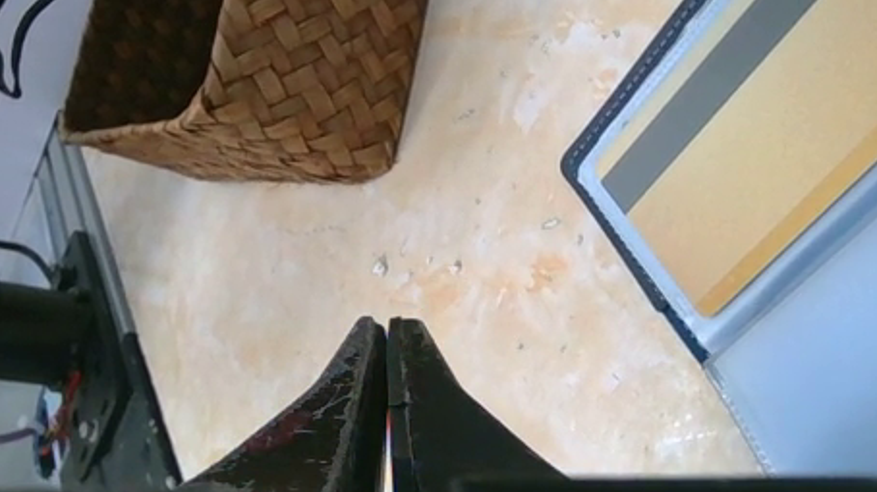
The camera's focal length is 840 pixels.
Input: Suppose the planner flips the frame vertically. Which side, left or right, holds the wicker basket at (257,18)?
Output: left
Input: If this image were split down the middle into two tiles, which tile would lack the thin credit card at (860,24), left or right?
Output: left
